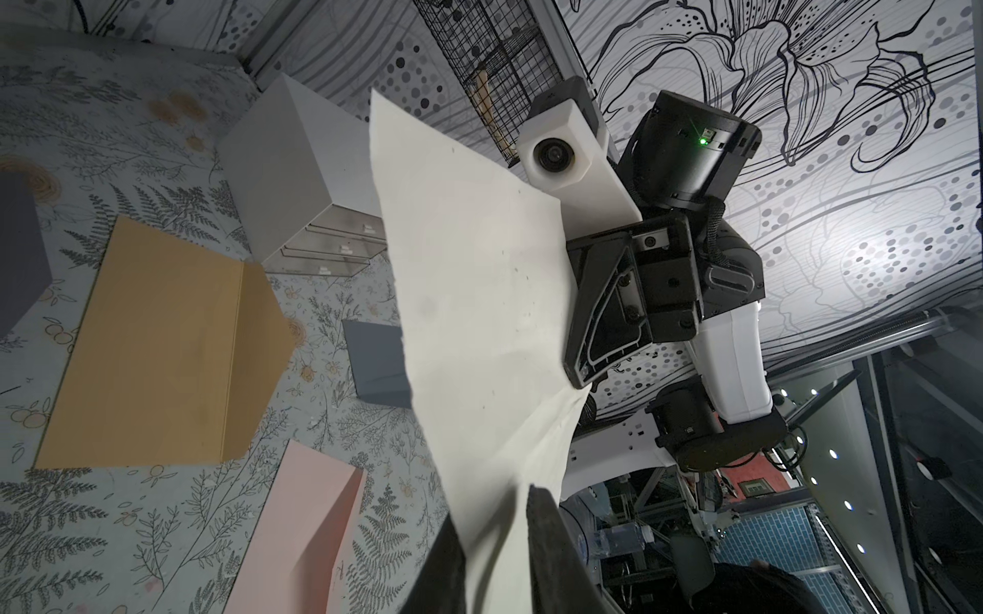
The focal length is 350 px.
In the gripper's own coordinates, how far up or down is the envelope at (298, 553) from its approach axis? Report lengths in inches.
down by 10.8 inches
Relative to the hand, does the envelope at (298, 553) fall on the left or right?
left
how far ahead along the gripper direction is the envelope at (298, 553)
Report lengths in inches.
5.7 inches
